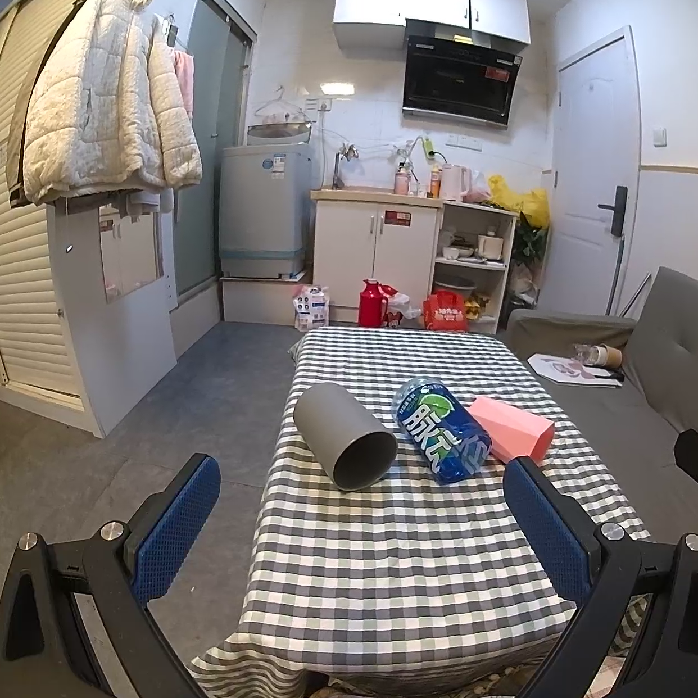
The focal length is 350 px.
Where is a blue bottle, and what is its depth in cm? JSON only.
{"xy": [441, 431], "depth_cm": 31.8}
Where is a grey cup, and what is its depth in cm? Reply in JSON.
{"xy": [344, 434], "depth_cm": 29.8}
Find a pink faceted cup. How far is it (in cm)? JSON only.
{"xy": [511, 427], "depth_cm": 33.7}
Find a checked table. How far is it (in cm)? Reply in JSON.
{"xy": [407, 548], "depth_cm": 26.0}
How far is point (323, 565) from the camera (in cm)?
24.2
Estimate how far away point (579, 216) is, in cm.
159.7
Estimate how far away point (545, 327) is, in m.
1.09
